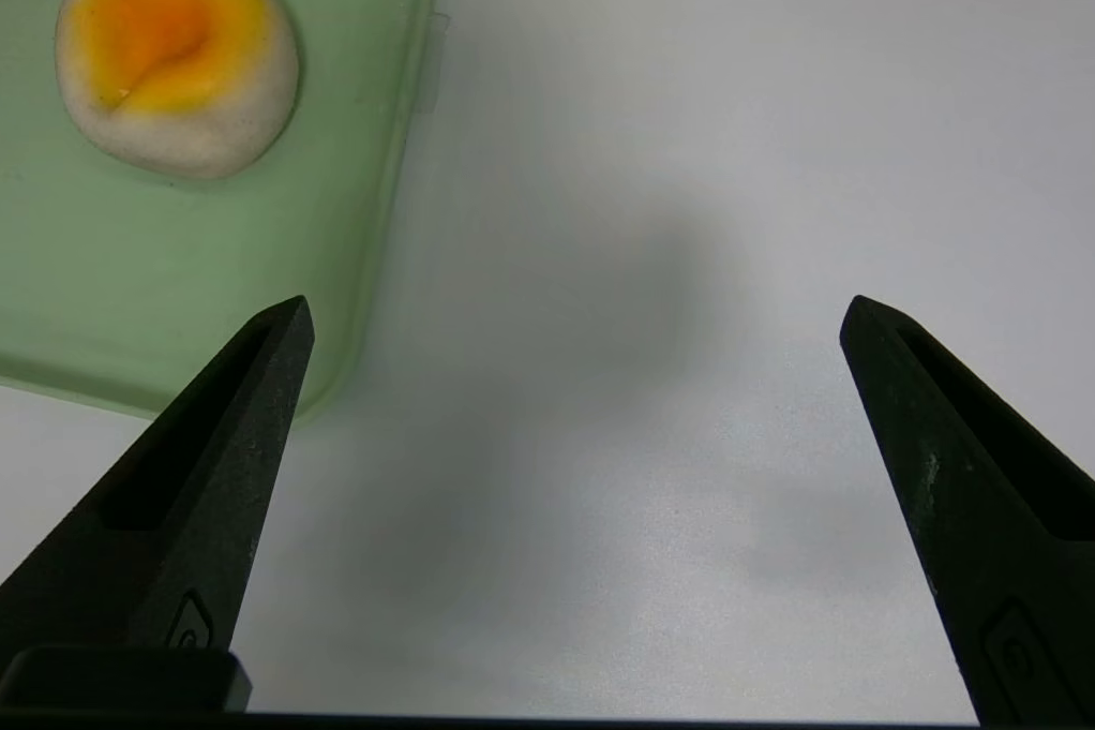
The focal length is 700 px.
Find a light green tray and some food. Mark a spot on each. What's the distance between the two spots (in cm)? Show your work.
Light green tray: pixel (59, 273), depth ≈ 22.4 cm
Food: pixel (178, 59), depth ≈ 18.7 cm
Offset in the image plane ≈ 7.8 cm
Depth offset = 22.4 - 18.7 = 3.7 cm
Straight-line distance = sqrt(offset in the image plane^2 + depth offset^2) = sqrt(7.8^2 + 3.7^2) = 8.6 cm
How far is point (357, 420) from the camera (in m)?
0.217
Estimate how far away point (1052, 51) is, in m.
0.201
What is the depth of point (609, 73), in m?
0.211
